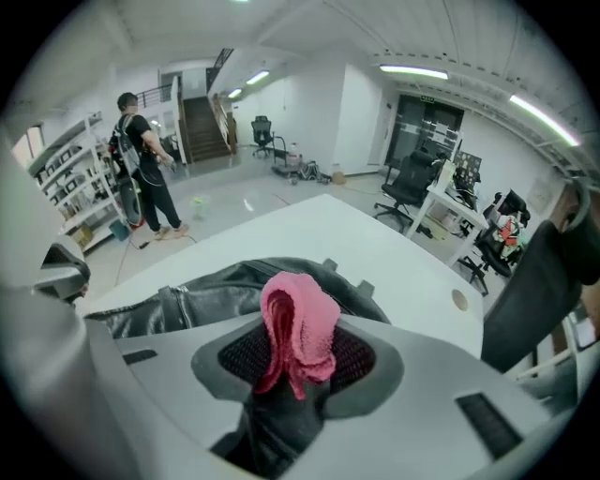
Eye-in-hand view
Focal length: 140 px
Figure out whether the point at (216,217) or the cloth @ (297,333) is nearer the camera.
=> The nearer one is the cloth @ (297,333).
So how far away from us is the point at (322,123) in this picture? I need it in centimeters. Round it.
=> I'd estimate 235 cm.
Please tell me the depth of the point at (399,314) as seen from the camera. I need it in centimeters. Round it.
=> Depth: 20 cm.
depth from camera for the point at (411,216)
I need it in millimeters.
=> 1879 mm or so.
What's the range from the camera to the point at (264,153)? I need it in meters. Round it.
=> It's about 3.85 m away.
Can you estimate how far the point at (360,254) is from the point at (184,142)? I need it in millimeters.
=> I get 4938 mm.
